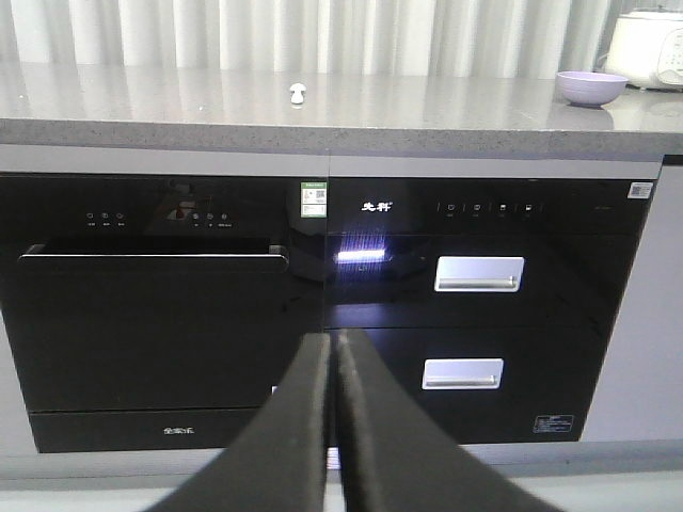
How far is the spot at pixel [557, 323] from me, looking through this camera (cm)? Roughly is fine.
Answer:
108
Camera-to-spot at pixel [495, 436] range (cm)? Roughly is fine.
Answer:
117
Where along the depth axis is the spot at pixel [462, 242], counting from the camera (cm)? Roughly is fine.
Answer:
99
Who's farther from the camera here, the spot at pixel [587, 173] or the spot at pixel [651, 379]?
Answer:
spot at pixel [651, 379]
In this picture, how far from the camera is the spot at pixel [377, 322] (cm)? Roughly is fine.
Answer:
105
From the camera, how far is the spot at pixel [514, 361] (cm)? Roughly is fine.
Answer:
111
What is the true 3D distance from the spot at pixel [377, 322] to the spot at pixel [495, 436] (cm)? Roughly is fine.
Answer:
40
